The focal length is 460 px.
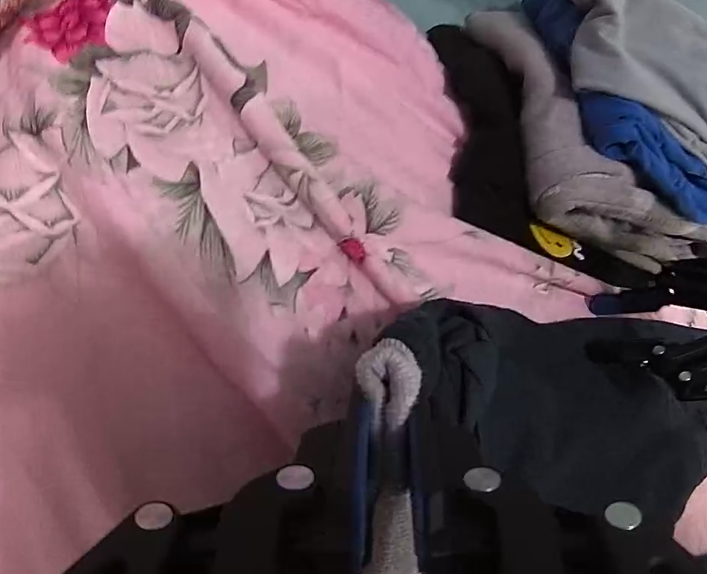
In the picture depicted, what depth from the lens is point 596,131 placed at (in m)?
0.237

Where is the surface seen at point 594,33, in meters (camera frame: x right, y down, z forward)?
(0.149, -0.160, 0.228)

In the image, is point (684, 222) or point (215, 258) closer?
point (215, 258)

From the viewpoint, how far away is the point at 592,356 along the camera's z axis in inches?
9.71

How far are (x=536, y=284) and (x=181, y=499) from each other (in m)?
0.230

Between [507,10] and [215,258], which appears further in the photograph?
[507,10]

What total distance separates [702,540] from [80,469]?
0.405m

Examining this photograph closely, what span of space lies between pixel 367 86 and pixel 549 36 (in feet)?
0.477

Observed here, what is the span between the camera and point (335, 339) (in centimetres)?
18.7

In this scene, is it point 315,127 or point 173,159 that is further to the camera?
point 315,127

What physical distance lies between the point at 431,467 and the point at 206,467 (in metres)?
0.088

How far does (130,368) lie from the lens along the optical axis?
0.460 ft

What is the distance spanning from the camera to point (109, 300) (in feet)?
0.478

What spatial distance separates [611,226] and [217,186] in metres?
0.259

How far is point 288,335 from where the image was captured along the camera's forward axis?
0.581 feet

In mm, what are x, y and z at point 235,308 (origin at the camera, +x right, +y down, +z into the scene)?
(-45, 8, 171)

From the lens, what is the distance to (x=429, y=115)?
0.292 m

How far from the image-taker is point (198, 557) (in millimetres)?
65

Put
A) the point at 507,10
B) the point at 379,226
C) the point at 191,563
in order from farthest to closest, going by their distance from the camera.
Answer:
the point at 507,10, the point at 379,226, the point at 191,563

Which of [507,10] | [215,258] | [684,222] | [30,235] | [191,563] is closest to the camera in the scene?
[191,563]

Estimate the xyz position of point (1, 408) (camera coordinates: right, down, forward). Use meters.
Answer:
(-0.112, 0.039, 0.110)

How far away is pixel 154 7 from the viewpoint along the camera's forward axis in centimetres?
21.1

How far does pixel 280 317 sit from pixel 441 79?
239 mm
